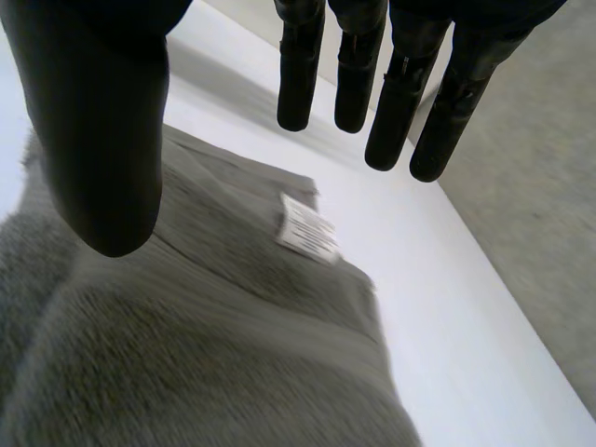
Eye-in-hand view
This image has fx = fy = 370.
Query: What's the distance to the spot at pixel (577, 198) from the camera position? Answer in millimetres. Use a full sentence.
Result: The distance from the camera to the spot at pixel (577, 198) is 547mm.
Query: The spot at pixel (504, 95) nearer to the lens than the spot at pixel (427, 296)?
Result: No.
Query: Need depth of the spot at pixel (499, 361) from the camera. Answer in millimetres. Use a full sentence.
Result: From the viewpoint of this photo, the spot at pixel (499, 361) is 409mm away.
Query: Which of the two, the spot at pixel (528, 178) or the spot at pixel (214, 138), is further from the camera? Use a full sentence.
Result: Checking the spot at pixel (528, 178) against the spot at pixel (214, 138), the farther from the camera turns out to be the spot at pixel (528, 178).
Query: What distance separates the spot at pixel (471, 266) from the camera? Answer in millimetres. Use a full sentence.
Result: The spot at pixel (471, 266) lies at roughly 550mm from the camera.
